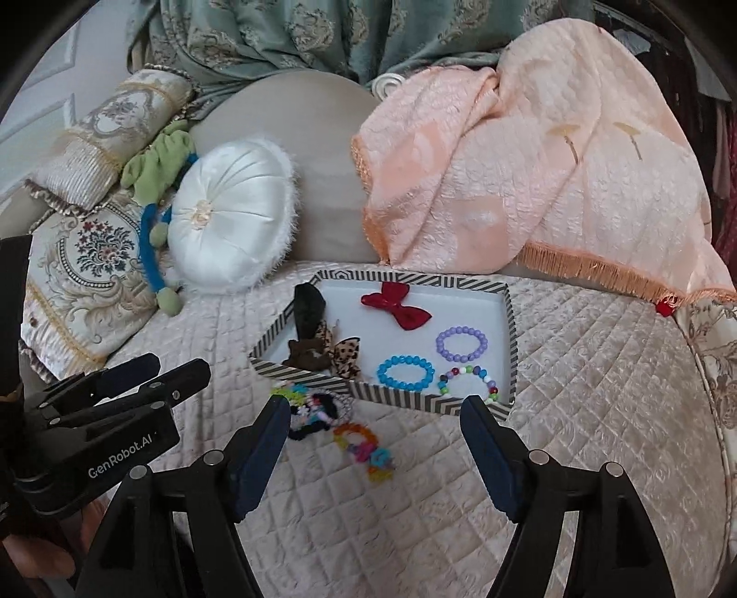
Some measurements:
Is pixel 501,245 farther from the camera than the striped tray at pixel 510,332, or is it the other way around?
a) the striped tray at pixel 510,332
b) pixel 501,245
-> b)
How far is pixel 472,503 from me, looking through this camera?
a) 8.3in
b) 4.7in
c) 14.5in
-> a)
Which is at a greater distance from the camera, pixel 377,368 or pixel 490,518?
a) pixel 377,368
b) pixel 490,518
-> a)
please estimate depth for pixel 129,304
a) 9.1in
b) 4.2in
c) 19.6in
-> c)
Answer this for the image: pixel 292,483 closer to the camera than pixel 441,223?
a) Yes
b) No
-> a)
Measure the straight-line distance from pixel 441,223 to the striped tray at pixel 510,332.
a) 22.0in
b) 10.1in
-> b)
